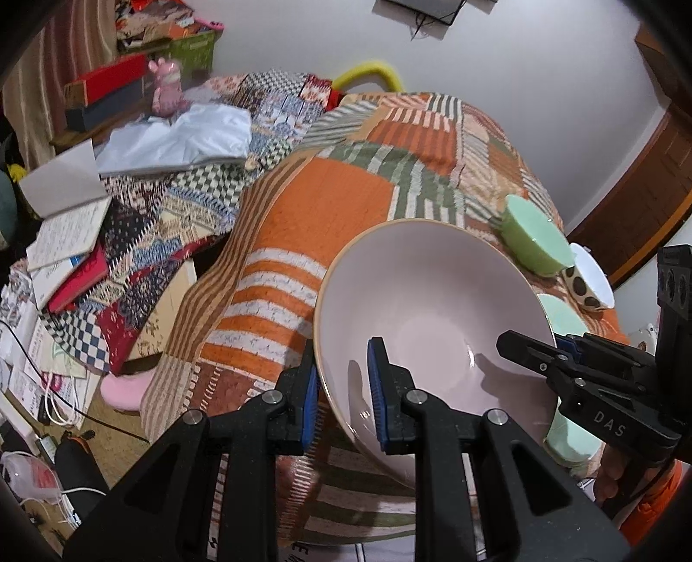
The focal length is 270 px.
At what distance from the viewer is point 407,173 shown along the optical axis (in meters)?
0.355

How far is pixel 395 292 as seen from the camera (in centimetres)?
16.6

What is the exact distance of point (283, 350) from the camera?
0.152 meters

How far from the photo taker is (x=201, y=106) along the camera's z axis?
0.591m

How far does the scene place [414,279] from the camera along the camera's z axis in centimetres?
17.1

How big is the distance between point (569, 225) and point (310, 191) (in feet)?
8.694

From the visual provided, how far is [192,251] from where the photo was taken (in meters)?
0.283

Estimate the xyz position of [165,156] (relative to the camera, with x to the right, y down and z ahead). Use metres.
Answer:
(-0.369, -0.250, 0.407)

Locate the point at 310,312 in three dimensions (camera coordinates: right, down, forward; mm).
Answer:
(-24, 23, 178)

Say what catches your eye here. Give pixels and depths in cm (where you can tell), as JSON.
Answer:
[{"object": "large pale pink bowl", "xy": [432, 311], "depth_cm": 17.5}, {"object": "white cloth", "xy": [181, 138], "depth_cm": 44.4}, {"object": "floor", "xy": [115, 449]}, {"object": "pink figurine", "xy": [166, 88], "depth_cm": 50.7}, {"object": "mint green plate", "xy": [566, 315], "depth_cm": 23.3}, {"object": "patchwork-covered table", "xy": [337, 203], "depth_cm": 26.2}]

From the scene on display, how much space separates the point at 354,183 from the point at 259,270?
0.167 meters

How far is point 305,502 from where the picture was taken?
0.105m

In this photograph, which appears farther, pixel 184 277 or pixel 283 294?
pixel 184 277

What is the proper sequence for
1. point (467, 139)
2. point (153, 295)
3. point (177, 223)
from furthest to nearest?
point (467, 139) > point (177, 223) > point (153, 295)

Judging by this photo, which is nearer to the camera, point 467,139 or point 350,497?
point 350,497

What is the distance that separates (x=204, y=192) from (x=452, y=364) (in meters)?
0.488

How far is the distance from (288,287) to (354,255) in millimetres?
63

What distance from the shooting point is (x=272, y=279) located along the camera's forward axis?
183 millimetres
